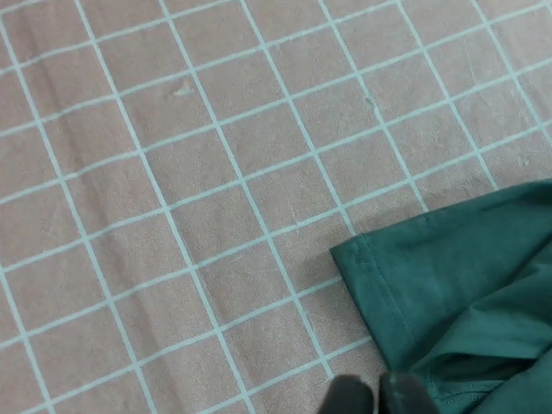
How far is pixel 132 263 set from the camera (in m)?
0.433

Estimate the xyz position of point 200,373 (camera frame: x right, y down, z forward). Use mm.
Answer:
(-42, 93, 408)

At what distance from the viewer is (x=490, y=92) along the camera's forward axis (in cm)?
47.7

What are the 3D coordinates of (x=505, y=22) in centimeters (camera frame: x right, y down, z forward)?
(15.8, -12.8, 49.8)

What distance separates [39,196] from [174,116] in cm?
9.2

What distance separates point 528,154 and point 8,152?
0.320m

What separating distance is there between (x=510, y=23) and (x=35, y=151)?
1.050 feet

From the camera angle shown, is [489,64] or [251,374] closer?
[251,374]

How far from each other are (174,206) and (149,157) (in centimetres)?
3.6

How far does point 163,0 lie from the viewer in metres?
0.501

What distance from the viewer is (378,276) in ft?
1.369

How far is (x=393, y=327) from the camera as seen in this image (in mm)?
407

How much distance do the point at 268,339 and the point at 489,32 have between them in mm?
259

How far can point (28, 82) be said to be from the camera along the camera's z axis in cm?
47.8

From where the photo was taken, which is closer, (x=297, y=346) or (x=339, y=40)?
(x=297, y=346)

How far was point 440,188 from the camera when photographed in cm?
45.0

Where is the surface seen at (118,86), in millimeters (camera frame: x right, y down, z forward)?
(-97, -75, 477)

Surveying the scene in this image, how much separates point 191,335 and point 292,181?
0.111 meters

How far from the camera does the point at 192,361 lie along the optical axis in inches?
16.18

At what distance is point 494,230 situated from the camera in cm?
42.7

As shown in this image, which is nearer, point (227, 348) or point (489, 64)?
point (227, 348)
